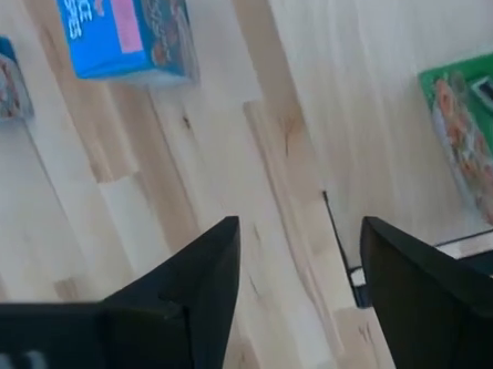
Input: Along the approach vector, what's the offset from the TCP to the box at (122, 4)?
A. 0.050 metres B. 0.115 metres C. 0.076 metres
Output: B
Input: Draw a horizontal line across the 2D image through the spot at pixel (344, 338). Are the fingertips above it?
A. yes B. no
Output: A
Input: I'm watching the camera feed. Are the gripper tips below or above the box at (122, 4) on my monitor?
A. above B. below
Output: B
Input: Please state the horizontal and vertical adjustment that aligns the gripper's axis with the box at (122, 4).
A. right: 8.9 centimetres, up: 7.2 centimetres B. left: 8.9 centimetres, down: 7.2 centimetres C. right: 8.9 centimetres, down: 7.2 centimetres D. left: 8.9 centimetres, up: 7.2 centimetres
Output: D
